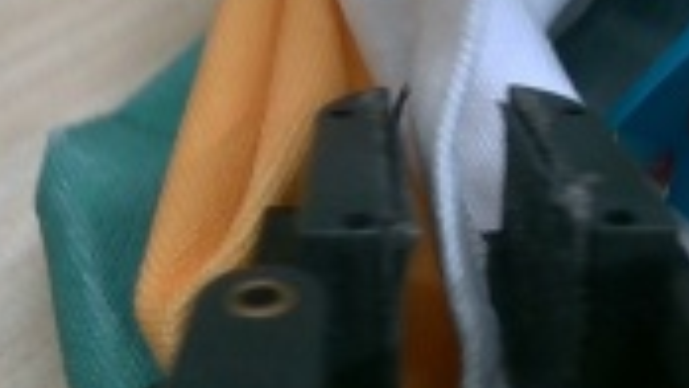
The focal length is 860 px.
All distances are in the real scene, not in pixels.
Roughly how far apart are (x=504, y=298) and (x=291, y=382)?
3.4 centimetres

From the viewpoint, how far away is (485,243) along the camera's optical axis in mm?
94

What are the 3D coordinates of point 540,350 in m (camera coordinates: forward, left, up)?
(0.082, -0.018, -0.014)

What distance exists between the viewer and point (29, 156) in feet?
0.480

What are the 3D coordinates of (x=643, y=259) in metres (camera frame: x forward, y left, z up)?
(0.072, -0.025, -0.005)

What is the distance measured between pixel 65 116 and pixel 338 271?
90 mm

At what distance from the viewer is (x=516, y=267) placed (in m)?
0.086

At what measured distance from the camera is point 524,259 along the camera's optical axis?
8.4 cm

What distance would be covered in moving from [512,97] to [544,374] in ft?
0.103

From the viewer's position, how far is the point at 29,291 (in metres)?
0.139

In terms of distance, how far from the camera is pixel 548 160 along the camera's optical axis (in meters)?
0.084

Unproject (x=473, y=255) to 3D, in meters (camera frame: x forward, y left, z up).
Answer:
(0.093, -0.014, -0.006)

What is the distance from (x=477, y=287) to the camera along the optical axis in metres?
0.092

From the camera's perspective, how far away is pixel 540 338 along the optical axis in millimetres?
81

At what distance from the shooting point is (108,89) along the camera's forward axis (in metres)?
0.155
